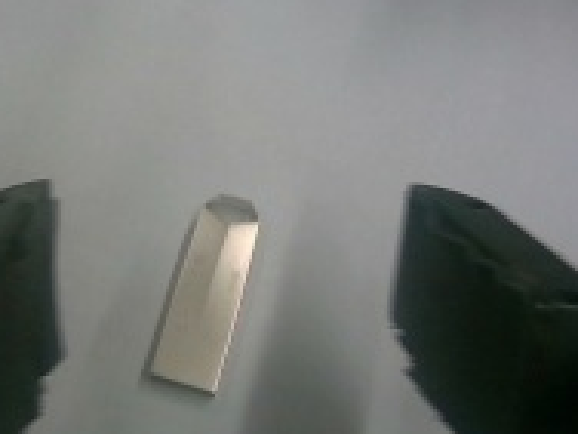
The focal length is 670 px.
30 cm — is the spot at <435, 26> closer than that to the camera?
Yes.

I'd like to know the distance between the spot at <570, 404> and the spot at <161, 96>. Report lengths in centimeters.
Approx. 10.2 cm.

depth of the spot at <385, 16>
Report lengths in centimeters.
Approx. 17.1 cm.

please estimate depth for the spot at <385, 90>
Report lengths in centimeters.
Approx. 15.9 cm.

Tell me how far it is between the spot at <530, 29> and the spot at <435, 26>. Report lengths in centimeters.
Approx. 2.4 cm.

